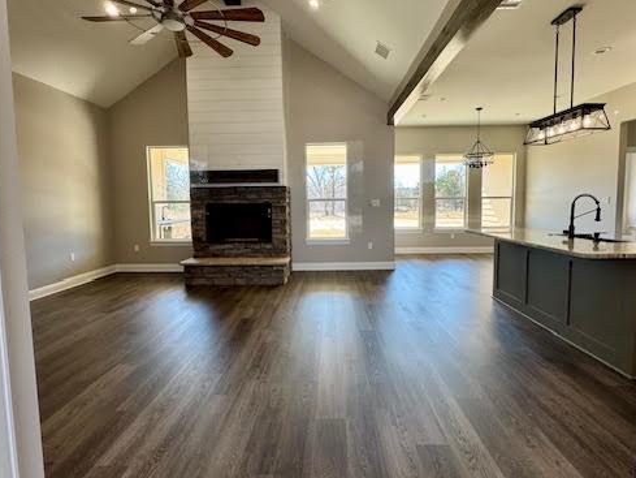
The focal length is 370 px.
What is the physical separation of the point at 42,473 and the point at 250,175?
5032 mm

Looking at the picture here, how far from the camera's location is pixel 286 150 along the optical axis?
635cm

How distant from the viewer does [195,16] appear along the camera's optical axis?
11.0ft

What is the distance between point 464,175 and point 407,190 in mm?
1313

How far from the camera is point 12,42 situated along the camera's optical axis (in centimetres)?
449

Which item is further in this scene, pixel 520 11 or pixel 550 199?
pixel 550 199

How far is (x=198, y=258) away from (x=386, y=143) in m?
3.77

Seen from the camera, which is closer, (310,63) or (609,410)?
(609,410)

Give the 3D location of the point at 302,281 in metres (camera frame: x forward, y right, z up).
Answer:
(5.99, -0.24, -0.68)

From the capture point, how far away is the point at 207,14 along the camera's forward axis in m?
3.30

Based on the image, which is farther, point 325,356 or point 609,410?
point 325,356

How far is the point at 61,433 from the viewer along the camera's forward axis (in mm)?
2177

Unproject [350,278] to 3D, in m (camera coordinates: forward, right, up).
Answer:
(6.15, 0.54, -0.63)

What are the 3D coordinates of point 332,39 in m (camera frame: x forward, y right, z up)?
(5.33, 0.21, 2.88)

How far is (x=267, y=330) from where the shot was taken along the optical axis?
12.5 feet

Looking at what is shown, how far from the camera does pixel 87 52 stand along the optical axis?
5378 millimetres

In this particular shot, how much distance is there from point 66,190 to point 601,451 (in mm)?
6900

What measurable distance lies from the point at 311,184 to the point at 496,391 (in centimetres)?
489

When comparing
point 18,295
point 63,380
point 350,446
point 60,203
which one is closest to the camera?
point 18,295

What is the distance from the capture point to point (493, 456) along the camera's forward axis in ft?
6.22

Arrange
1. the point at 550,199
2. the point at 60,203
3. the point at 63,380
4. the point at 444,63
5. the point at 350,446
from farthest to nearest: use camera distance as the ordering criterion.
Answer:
the point at 550,199 → the point at 60,203 → the point at 444,63 → the point at 63,380 → the point at 350,446

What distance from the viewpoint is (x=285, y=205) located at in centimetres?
612

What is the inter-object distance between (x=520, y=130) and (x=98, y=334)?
8.60 m
